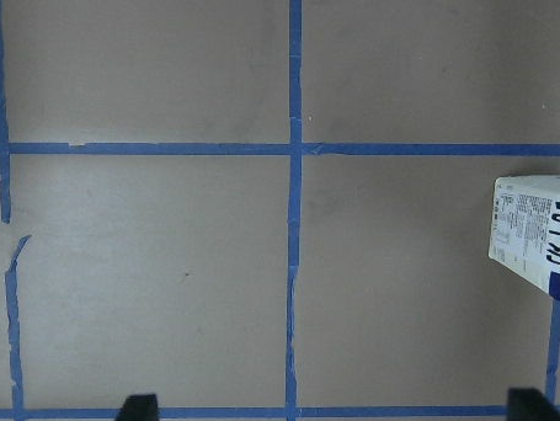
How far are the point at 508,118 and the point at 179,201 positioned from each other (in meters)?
0.29

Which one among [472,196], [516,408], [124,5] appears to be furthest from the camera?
[472,196]

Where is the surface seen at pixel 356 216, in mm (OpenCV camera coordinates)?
(66, 5, 498)

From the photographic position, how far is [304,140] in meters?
0.48

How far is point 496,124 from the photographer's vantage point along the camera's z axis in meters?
0.49

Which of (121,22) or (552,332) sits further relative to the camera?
(552,332)

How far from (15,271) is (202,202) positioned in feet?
0.57

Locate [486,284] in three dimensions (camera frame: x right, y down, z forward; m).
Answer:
(0.185, 0.066, 0.511)

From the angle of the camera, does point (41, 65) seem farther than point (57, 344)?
No

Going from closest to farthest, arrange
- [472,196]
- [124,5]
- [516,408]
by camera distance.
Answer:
[516,408]
[124,5]
[472,196]

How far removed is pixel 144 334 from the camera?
0.51m

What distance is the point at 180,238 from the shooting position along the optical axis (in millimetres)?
498

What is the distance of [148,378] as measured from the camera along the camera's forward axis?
521 millimetres

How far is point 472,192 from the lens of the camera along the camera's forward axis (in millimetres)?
496

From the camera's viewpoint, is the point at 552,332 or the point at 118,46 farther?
the point at 552,332

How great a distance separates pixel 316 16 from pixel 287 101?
7.3cm

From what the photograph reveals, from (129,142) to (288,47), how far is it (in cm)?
15.5

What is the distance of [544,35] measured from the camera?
1.552 feet

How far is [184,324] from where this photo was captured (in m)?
0.51

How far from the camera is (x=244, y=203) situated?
494 millimetres

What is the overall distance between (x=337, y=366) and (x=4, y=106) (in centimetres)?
36.5

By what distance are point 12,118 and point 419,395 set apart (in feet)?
1.42

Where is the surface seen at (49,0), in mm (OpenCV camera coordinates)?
(-186, -170, 462)
